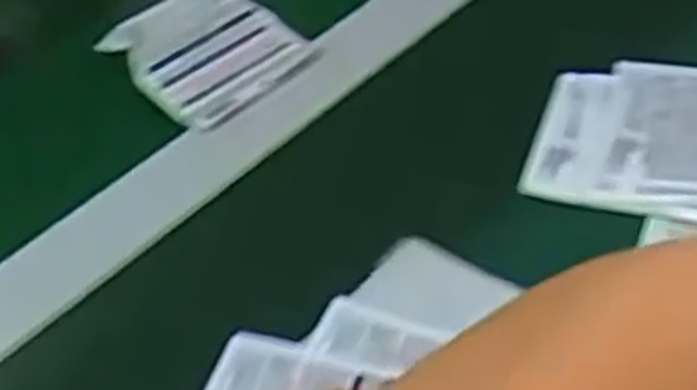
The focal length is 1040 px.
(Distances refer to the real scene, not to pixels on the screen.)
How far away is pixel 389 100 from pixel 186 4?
151 mm

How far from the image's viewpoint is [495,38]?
646 mm

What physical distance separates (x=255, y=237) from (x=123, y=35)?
6.56 inches

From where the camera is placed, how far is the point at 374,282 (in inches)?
19.40

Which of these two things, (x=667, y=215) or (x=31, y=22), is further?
(x=31, y=22)

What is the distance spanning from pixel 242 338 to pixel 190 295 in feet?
0.370

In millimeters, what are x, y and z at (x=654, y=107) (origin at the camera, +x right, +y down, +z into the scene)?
(168, -48, 570)

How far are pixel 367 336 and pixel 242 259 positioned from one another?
0.138 metres

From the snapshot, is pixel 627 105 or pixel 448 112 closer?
pixel 627 105

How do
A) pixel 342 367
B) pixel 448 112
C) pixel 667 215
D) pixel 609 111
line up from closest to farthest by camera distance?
pixel 342 367 < pixel 667 215 < pixel 609 111 < pixel 448 112

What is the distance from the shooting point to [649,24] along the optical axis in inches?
25.17

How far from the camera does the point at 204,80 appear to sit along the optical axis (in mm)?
632

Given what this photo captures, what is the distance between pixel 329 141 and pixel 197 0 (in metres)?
0.141

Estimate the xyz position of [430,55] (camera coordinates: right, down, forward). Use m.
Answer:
(0.050, -0.086, 0.633)

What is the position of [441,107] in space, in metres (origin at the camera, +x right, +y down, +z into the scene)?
(0.057, -0.054, 0.632)

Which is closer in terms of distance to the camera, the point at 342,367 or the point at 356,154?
the point at 342,367

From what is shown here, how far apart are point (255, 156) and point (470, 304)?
0.174 meters

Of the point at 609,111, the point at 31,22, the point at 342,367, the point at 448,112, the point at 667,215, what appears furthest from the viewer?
the point at 31,22

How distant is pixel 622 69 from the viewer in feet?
1.939

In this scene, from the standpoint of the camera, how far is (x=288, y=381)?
0.460 m

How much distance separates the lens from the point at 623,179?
1.765 ft

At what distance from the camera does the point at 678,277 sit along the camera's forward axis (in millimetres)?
263

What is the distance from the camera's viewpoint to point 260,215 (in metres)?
0.587
